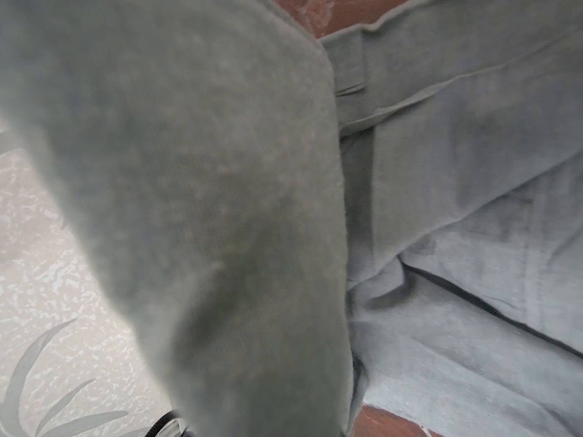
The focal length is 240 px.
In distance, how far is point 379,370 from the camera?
0.197 meters

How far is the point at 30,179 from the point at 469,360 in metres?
0.607

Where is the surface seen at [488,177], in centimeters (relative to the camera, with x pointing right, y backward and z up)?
(10.0, -12.5, 2.0)

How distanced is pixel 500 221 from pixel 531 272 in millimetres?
26

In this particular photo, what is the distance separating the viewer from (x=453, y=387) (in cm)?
16.1

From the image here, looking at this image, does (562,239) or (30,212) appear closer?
(562,239)

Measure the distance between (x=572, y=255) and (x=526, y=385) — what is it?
0.074 metres

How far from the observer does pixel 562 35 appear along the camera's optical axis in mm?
105

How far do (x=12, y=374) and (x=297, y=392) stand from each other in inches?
23.84

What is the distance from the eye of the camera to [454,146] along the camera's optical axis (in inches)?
5.34

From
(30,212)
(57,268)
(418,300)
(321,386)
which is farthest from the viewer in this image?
(57,268)

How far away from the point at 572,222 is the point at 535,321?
50 mm

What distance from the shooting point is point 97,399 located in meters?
0.496

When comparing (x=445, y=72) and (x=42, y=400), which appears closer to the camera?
(x=445, y=72)

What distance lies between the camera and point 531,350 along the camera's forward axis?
0.424ft

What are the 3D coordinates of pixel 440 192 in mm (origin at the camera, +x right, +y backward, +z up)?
(86, -142, 14)

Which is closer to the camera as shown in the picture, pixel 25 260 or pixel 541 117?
pixel 541 117

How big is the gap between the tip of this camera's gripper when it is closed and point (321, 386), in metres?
0.017

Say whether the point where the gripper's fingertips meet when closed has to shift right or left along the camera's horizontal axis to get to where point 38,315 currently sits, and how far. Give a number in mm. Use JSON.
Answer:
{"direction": "left", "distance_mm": 435}

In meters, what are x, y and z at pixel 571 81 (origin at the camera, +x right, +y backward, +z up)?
(0.120, -0.106, 0.055)

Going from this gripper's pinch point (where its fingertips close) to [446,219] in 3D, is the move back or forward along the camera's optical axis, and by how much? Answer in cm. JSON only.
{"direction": "forward", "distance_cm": 4.7}

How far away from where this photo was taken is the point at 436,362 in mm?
164

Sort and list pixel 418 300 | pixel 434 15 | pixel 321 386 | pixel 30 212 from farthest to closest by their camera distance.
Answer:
1. pixel 30 212
2. pixel 418 300
3. pixel 434 15
4. pixel 321 386

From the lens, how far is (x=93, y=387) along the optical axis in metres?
0.489

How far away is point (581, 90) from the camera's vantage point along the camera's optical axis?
0.104 meters

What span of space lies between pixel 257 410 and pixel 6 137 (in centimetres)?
55.5

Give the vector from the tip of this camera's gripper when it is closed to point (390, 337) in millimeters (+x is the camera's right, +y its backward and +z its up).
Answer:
(75, -90, -32)
